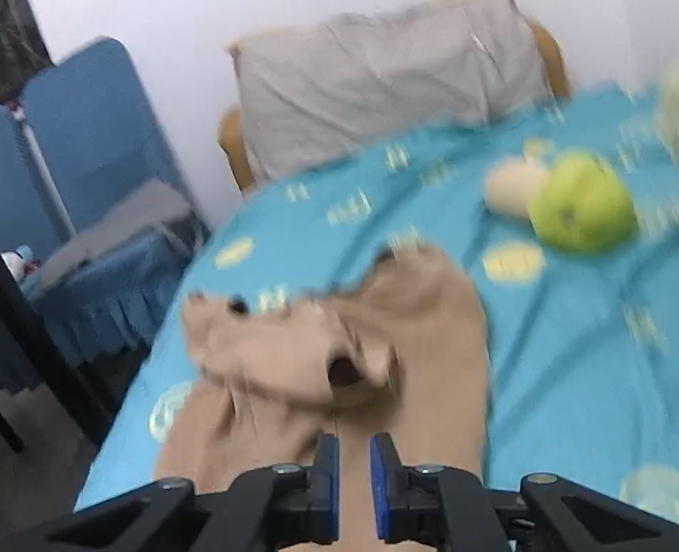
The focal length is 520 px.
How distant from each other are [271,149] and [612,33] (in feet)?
2.981

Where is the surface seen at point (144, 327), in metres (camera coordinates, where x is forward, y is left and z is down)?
(1.108, 0.440, 0.110)

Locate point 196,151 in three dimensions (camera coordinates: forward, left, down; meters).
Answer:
(1.333, 0.382, -0.339)

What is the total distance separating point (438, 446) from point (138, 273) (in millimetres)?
879

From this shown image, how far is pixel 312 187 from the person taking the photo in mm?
938

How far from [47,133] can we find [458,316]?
51.82 inches

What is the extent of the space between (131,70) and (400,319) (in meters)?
1.159

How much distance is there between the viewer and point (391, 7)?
112.3 cm

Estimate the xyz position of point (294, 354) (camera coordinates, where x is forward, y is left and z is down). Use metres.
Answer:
(0.395, 0.034, 0.060)

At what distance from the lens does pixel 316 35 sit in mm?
1058

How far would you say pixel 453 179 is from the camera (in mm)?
777

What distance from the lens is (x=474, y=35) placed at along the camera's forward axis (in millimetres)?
988

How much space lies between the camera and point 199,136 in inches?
51.66

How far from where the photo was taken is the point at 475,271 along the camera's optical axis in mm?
530

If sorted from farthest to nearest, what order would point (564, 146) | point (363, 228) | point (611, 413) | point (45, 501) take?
point (45, 501), point (564, 146), point (363, 228), point (611, 413)

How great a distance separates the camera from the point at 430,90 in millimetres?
1002

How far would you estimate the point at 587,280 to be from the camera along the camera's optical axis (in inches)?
18.35

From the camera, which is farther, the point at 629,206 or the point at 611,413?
the point at 629,206

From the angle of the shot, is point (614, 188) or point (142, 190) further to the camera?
point (142, 190)

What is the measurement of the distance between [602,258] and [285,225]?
1.624 feet

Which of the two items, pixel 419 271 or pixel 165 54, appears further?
pixel 165 54

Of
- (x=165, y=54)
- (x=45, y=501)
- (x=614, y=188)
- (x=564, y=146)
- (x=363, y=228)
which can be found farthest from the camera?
(x=165, y=54)

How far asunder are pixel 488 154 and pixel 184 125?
0.829 m
